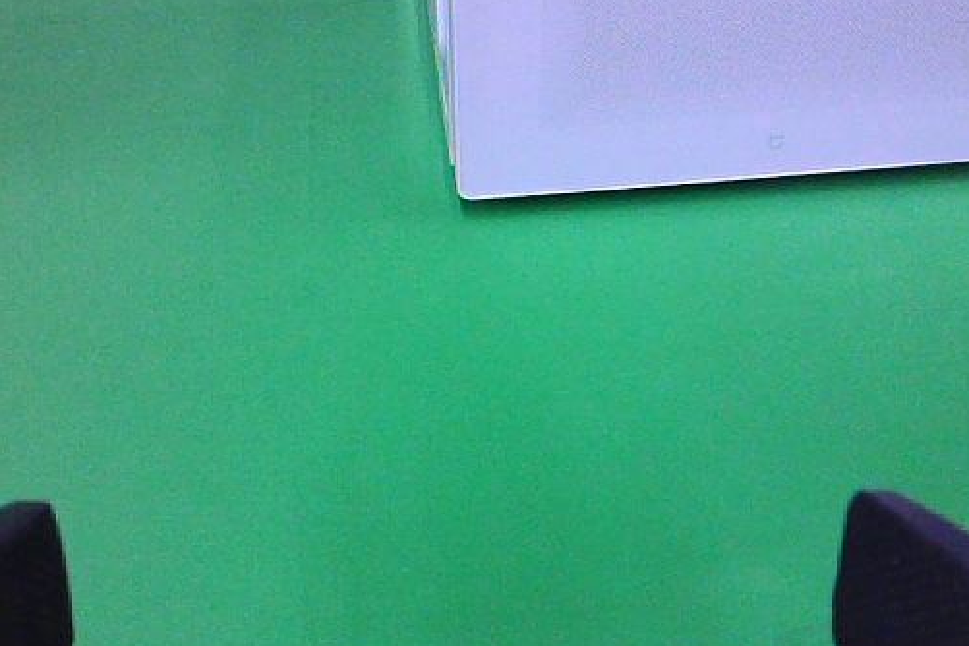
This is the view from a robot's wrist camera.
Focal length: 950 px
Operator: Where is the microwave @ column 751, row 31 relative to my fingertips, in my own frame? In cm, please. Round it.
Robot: 15 centimetres right, 4 centimetres up, 40 centimetres forward.
